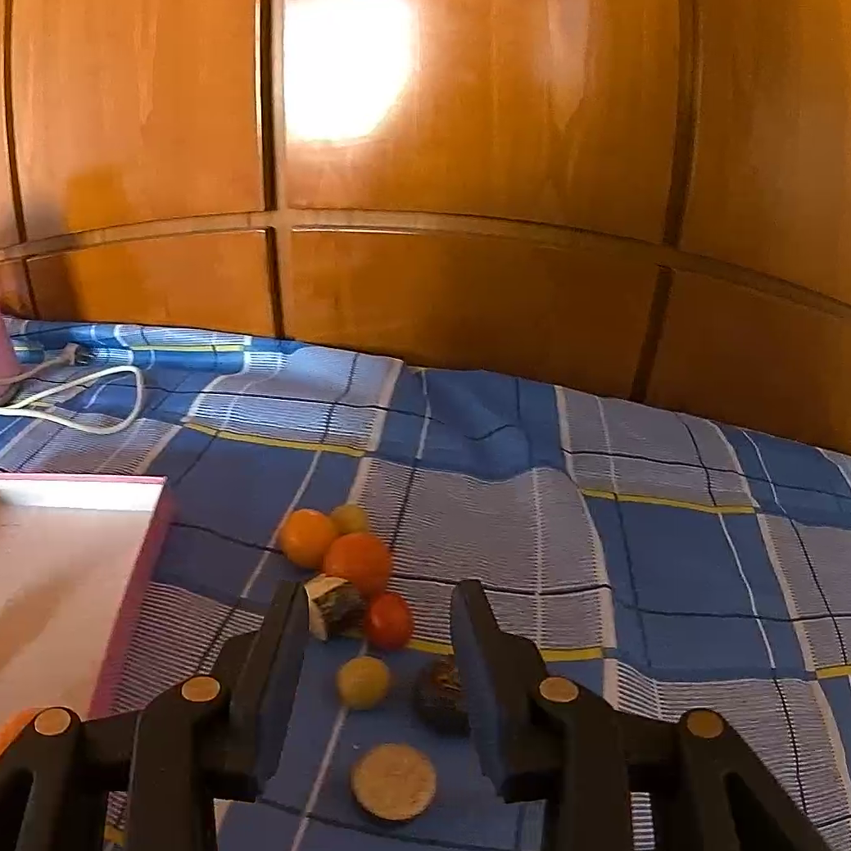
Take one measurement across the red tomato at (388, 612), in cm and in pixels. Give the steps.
Physical span ≈ 3.0 cm
Opposite edges: (388, 592), (388, 649)
Span in the image = 649 - 592 = 57 px
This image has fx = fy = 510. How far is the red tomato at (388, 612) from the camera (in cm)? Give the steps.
Depth = focal length · physical span / span in the image = 510 · 3.0 / 57 = 26.8 cm
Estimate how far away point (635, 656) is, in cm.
24.1
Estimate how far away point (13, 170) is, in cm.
44.8
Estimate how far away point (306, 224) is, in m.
0.464
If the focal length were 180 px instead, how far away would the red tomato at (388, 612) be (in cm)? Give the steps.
Depth = focal length · physical span / span in the image = 180 · 3.0 / 57 = 9.5 cm
